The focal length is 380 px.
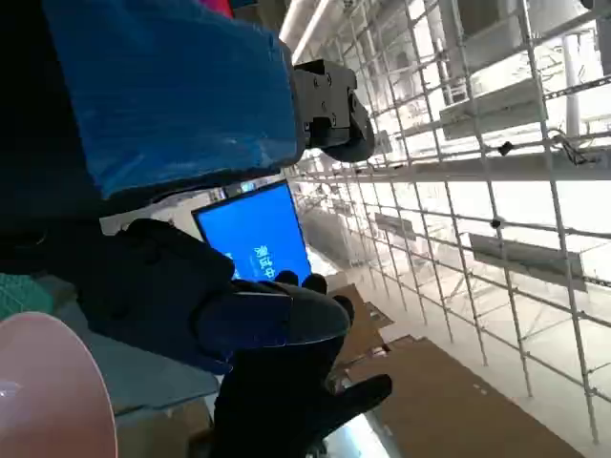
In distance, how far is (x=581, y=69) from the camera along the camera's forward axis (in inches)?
82.13

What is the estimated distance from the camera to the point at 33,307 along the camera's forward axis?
47.1cm

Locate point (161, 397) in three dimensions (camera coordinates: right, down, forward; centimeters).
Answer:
(-42.8, 49.9, 111.6)

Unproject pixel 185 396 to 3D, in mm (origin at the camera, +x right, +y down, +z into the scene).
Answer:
(-365, 508, 1144)

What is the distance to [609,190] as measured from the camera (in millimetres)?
2155

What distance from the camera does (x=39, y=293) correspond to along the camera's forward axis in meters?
0.502

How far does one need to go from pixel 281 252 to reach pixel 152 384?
25.75 inches

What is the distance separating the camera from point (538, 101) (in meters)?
2.343

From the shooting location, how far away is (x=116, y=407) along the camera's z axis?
1.077 meters

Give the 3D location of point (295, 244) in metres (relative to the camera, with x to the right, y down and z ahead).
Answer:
(-0.036, 0.054, 1.520)

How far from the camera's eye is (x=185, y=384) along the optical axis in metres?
1.132

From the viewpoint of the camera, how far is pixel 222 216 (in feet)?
4.559

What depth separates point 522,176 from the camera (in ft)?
8.477
